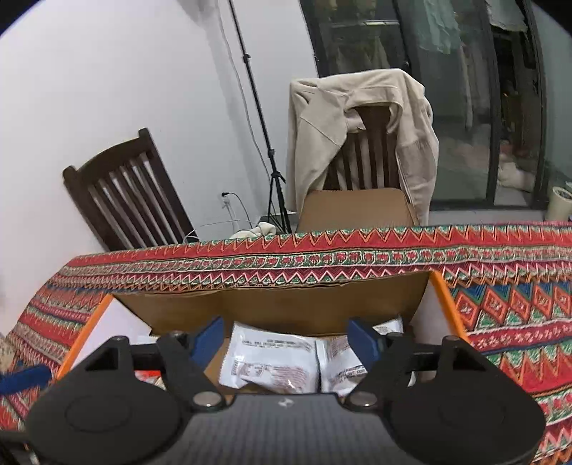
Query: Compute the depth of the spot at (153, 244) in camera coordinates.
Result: 850 millimetres.
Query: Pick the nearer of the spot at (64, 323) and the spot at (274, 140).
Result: The spot at (64, 323).
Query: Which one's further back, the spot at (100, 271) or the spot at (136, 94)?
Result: The spot at (136, 94).
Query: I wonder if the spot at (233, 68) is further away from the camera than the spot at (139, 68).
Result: Yes.
